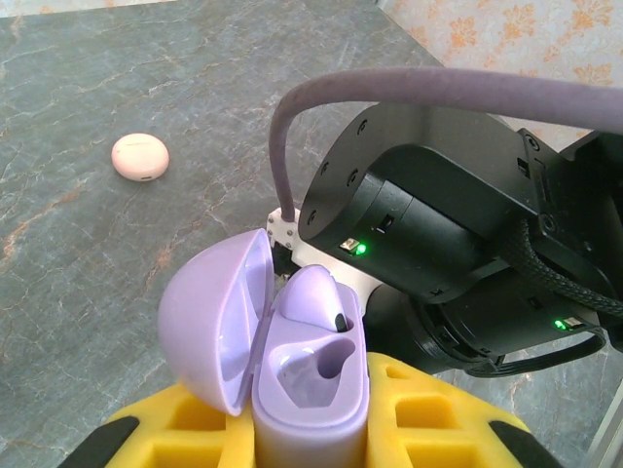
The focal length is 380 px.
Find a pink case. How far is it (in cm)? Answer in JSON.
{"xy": [140, 157], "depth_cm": 34.9}
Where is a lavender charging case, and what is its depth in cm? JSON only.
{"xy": [310, 390], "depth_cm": 7.0}
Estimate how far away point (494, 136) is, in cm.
12.8
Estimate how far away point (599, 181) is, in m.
0.148
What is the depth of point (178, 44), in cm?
47.7
